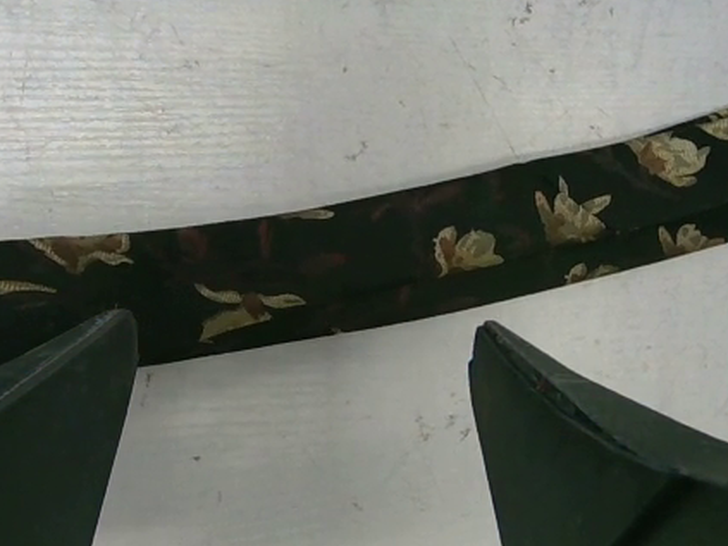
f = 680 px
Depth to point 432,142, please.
0.235 metres

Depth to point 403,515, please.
0.246 metres

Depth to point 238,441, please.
0.225 metres

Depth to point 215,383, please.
0.220 metres

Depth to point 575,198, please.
0.243 metres

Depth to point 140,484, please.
0.216 metres

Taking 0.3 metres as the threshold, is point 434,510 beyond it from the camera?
nope

